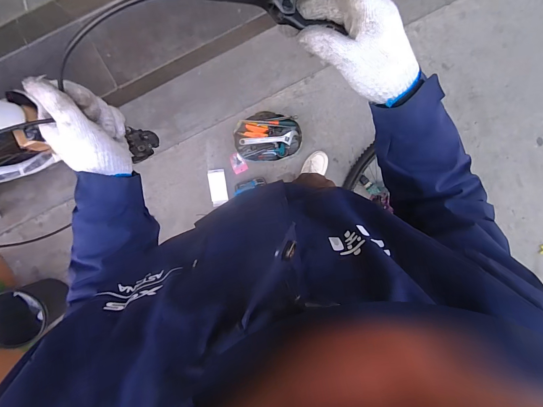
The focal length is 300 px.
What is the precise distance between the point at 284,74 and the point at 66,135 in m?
1.210

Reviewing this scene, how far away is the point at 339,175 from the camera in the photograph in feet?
4.783

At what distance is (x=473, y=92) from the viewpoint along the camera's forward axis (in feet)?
4.635

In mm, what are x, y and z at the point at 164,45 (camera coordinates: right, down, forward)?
(-438, -657, 1312)

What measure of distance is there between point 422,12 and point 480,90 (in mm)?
466

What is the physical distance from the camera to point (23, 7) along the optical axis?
1.155 metres

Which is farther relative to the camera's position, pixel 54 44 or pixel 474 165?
pixel 474 165

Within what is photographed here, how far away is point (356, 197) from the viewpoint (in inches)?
14.58

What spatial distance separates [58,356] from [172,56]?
1.328m

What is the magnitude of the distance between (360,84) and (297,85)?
3.956 ft

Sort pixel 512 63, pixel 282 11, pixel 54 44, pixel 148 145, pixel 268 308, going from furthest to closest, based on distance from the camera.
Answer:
pixel 512 63 → pixel 54 44 → pixel 148 145 → pixel 282 11 → pixel 268 308

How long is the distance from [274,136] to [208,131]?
31.5 cm

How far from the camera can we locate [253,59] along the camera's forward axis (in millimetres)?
1386

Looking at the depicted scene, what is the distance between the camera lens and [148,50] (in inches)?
51.79

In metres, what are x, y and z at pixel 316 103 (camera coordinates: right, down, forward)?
(0.222, -0.484, 1.454)

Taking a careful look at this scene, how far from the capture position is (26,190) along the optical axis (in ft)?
4.909

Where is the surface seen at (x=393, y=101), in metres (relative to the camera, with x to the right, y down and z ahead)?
(0.135, -0.112, 0.325)

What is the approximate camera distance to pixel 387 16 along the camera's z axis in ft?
0.923

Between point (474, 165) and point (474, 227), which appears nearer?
point (474, 227)

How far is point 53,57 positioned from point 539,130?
2.145m

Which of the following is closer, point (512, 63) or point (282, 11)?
point (282, 11)

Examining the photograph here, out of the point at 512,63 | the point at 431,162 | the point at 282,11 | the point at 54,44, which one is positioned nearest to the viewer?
the point at 282,11

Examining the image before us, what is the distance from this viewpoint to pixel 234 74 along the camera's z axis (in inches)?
54.52
